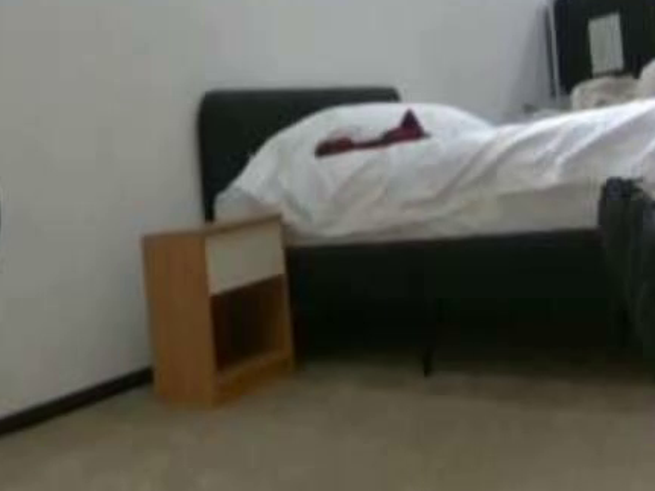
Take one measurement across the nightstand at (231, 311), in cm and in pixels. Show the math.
Actual size ≈ 48.1 cm
Edges: (149, 320), (288, 305)
Apparent size = √((288 - 149)² + (320 - 305)²) = 140 px
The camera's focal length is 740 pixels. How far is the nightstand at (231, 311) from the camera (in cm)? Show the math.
Depth = focal length · actual size / apparent size = 740 · 48.1 / 140 = 254.2 cm
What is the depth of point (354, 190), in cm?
251.2
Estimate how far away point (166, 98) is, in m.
2.952
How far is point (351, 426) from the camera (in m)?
1.975
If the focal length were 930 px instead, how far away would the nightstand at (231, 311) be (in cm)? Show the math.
Depth = focal length · actual size / apparent size = 930 · 48.1 / 140 = 319.5 cm
